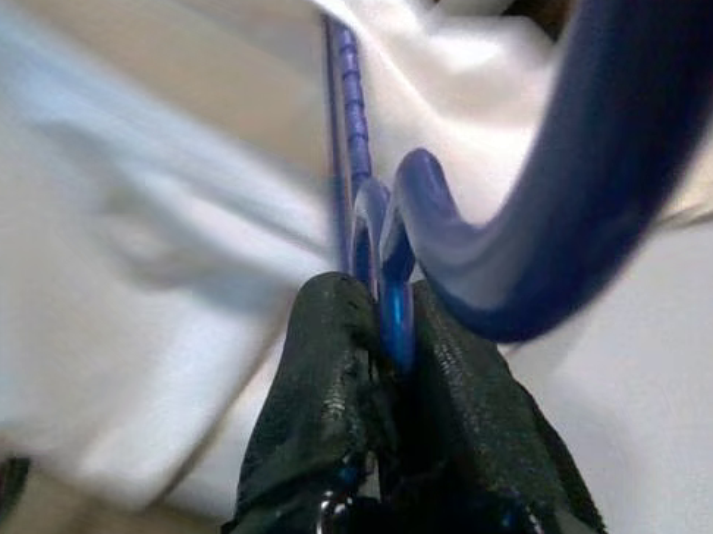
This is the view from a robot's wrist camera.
From this vantage point, how far off is the spot at (x=652, y=443)?
(A) 25.7 cm (B) 12.4 cm
A
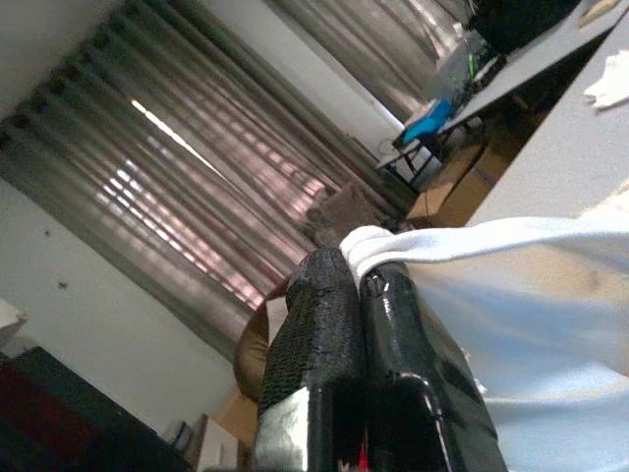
From this vantage point, how far off is the spot at (x=558, y=120)?
(A) 77.9 cm (B) 285.0 cm (C) 120.0 cm (D) 184.9 cm
A
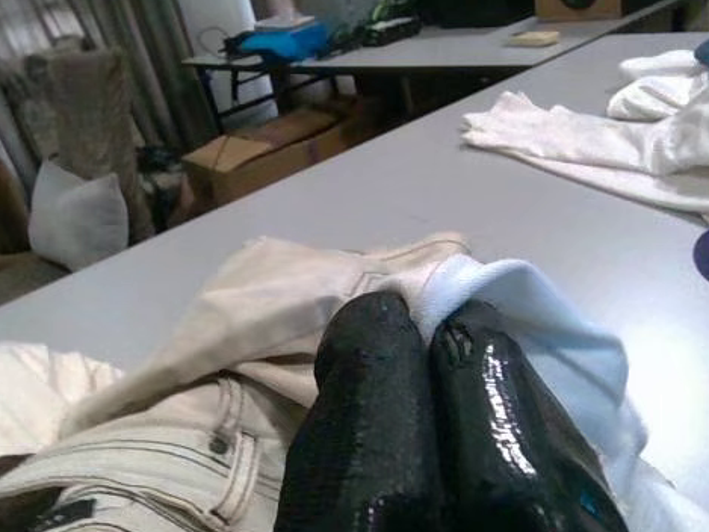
From this vantage point, how far off is the spot at (x=275, y=442)?
(A) 28.1 cm (B) 18.9 cm
A
